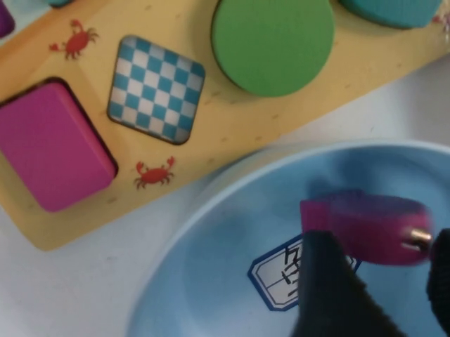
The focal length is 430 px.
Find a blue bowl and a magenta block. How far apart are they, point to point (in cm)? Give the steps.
Blue bowl: at (211, 267), depth: about 15.4 cm
Magenta block: at (53, 144), depth: about 12.6 cm
Gap in the image plane: about 6.2 cm
Depth gap = 15.4 - 12.6 = 2.8 cm
Straight-line distance = sqrt(gap in the image plane^2 + depth gap^2) = sqrt(6.2^2 + 2.8^2) = 6.8 cm
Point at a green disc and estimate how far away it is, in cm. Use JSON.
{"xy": [273, 42], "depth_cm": 12.3}
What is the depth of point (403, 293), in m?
0.161
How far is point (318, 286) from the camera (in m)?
0.082
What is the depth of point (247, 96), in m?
0.137
